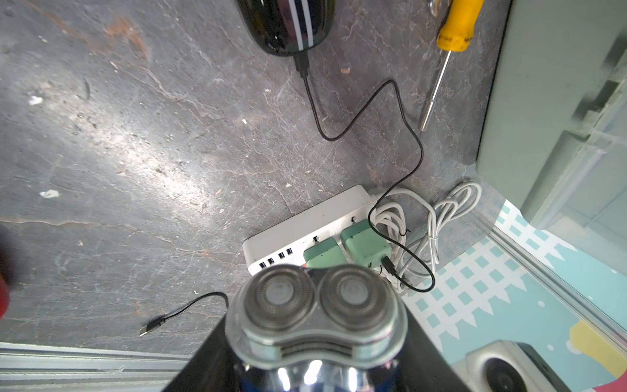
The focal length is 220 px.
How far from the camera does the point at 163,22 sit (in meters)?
0.119

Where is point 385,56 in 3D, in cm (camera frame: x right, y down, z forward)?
(5.9, -10.7, 18.6)

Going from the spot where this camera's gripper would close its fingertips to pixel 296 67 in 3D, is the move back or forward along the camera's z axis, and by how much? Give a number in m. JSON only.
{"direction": "forward", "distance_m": 0.051}

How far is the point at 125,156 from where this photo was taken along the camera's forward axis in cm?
14.8

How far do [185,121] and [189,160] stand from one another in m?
0.030

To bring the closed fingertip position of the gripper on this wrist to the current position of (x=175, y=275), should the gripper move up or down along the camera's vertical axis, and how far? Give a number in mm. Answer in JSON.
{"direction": "down", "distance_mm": 33}

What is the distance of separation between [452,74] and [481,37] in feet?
0.125

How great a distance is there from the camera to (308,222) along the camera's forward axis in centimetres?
24.8

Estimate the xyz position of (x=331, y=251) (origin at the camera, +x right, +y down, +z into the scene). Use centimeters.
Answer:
(1.7, 6.4, 24.5)

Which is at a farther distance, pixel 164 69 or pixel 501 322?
pixel 501 322

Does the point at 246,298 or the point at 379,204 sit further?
the point at 379,204

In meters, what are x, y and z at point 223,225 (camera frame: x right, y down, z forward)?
(-0.093, 0.033, 0.219)

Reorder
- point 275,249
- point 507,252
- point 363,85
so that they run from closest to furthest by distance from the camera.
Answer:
point 363,85 → point 275,249 → point 507,252

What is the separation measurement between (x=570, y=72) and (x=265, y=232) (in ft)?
1.005

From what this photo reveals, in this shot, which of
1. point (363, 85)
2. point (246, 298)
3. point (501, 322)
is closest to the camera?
point (246, 298)

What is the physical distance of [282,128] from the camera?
7.27 inches

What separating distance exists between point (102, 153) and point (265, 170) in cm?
11.0

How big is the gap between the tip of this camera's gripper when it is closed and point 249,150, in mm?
133

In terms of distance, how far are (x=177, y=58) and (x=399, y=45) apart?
0.168 meters

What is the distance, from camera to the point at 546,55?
0.189 metres

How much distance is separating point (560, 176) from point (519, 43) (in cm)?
13.6

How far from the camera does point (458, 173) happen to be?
37.1 cm

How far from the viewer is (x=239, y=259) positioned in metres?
0.259

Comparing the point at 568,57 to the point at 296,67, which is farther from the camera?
the point at 568,57

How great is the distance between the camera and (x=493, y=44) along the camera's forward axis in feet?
0.758

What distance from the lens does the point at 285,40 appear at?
0.395 feet

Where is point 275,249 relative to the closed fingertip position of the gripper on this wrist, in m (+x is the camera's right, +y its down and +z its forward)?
(-0.043, 0.008, 0.136)
